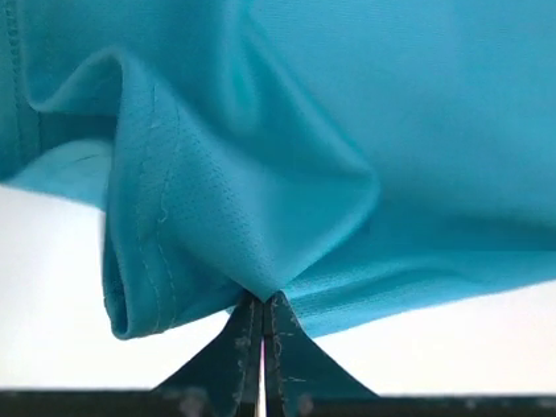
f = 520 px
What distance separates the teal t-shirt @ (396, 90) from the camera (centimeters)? 22.9
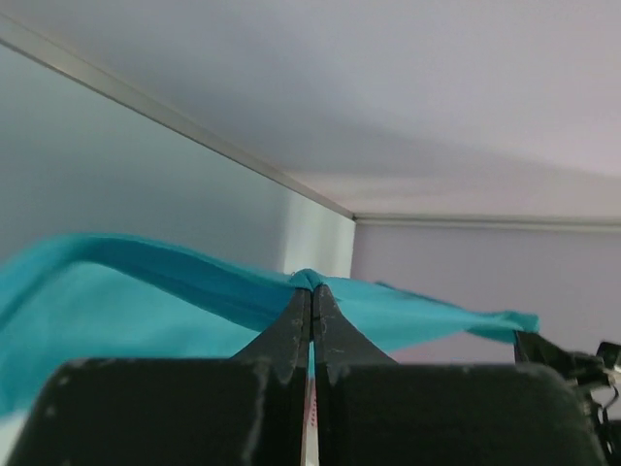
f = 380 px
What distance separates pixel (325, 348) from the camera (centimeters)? 7.9
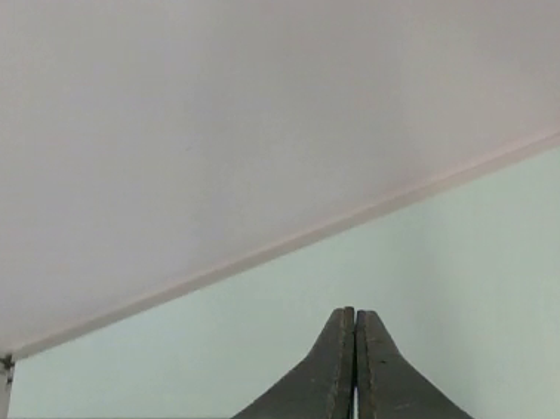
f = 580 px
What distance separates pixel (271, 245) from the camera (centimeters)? 84.1
